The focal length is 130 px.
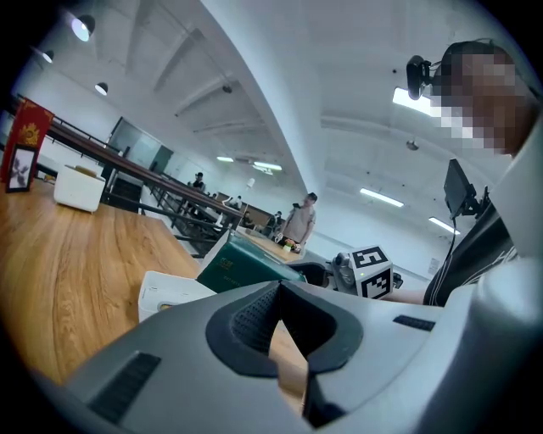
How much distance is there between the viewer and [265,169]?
210.46 inches

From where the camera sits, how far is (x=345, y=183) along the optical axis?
4402mm

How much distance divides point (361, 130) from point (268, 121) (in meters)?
2.252

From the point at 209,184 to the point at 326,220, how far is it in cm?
624.0

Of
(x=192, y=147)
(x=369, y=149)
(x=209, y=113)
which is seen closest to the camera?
(x=369, y=149)

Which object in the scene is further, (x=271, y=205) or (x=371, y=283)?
(x=271, y=205)

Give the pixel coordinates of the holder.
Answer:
(169,292)

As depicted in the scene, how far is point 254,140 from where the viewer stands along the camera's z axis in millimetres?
4499

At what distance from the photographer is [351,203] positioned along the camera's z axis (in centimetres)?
475.3

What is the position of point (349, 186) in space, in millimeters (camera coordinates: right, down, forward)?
(2801, -1182, 4391)

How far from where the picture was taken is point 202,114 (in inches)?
154.02

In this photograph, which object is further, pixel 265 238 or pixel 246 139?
pixel 246 139

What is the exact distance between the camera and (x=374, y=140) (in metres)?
2.360

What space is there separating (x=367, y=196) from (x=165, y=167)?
1022.1cm

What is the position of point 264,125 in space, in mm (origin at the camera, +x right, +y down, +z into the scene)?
(-369, -2953, 3572)

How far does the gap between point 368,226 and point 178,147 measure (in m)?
9.813

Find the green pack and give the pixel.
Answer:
(241, 266)

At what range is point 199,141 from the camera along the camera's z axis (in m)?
6.019

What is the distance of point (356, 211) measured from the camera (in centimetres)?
462.6
